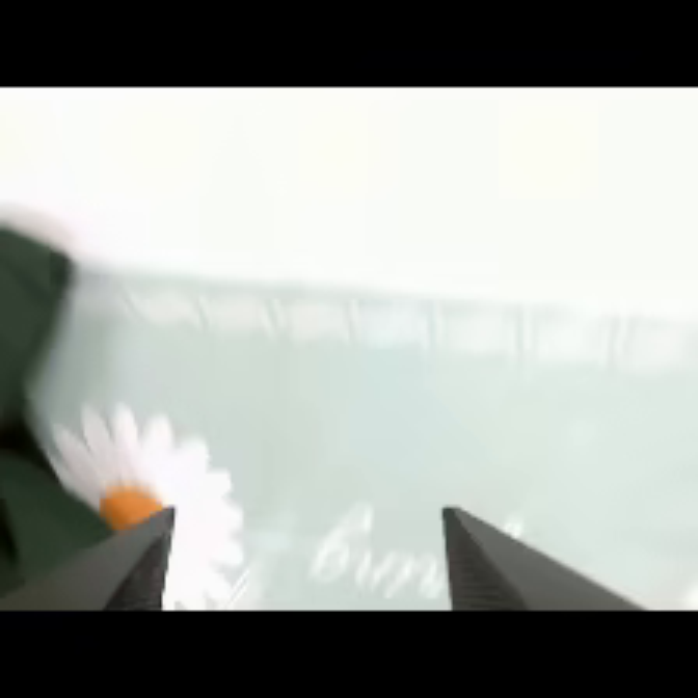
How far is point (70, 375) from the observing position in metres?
0.378

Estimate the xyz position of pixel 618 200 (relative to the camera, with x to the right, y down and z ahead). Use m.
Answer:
(0.126, -0.075, 0.286)

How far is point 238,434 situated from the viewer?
36.1 centimetres

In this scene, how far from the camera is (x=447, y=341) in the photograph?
0.320m

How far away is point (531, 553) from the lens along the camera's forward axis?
161 mm

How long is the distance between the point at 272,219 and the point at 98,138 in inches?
3.68

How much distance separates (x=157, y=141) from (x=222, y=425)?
0.457 feet

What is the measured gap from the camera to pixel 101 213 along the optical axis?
1.141ft

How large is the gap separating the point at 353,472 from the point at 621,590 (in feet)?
0.434

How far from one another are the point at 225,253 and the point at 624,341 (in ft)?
0.591

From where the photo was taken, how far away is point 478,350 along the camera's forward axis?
31.7 cm

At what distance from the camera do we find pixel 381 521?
351mm

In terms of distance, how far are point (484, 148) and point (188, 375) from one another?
0.174m

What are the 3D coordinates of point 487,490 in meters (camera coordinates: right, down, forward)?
(0.086, 0.048, 0.333)

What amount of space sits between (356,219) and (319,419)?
0.315 ft

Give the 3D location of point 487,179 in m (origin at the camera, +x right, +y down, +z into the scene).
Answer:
(0.077, -0.087, 0.298)

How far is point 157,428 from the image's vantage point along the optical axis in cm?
37.2

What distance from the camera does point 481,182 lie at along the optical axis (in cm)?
29.9
